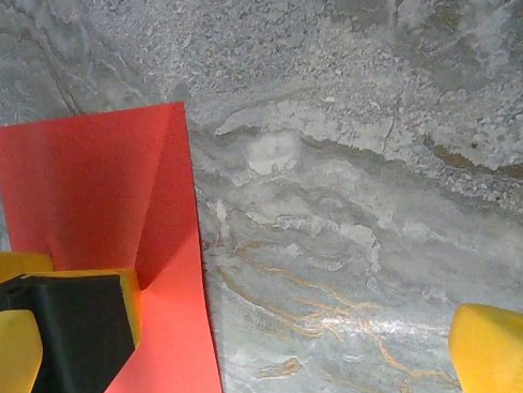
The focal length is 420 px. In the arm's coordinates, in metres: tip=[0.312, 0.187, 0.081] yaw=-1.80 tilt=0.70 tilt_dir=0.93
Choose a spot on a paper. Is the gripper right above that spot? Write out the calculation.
Paper: pixel (80, 181)
Where the gripper would land: (359, 243)
Offset right in the image ~ -0.163 m
Offset up in the image ~ 0.003 m
Image right, in the arm's axes = (cos(yaw), sin(yaw)) = (cos(-1.80), sin(-1.80)) = (-0.227, -0.974)
Image up, in the arm's axes = (-sin(yaw), cos(yaw)) = (0.974, -0.227)
Move = offset right * image right + offset up * image up = -0.163 * (-0.227, -0.974) + 0.003 * (0.974, -0.227) = (0.040, 0.158) m
Target = tip + move = (0.312, 0.187) + (0.040, 0.158) = (0.352, 0.345) m
Length of the move = sqrt(0.040**2 + 0.158**2) = 0.163 m
Lined up (within 0.02 m)? 0.163 >= 0.02, so no
